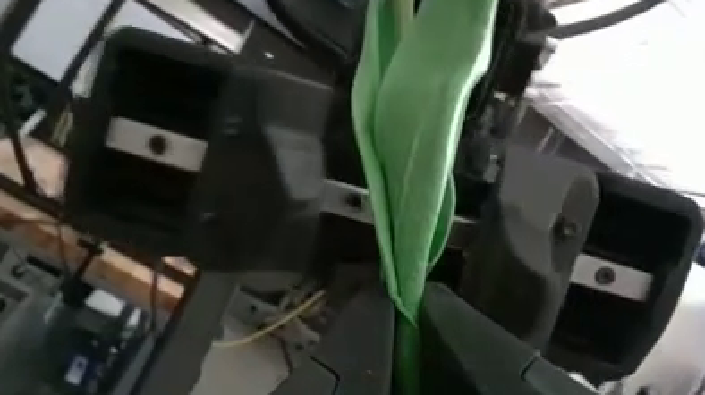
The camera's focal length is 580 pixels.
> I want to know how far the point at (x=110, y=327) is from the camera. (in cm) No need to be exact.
245cm.
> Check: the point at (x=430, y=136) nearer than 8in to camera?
yep
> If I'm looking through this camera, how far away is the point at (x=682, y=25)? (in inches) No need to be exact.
Roughly 112in from the viewpoint.
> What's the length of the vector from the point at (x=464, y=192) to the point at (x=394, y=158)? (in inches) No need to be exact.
The distance is about 3in.
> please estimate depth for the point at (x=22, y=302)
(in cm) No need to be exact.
Somewhere near 235cm.
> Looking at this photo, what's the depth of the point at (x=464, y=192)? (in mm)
Its depth is about 169mm.
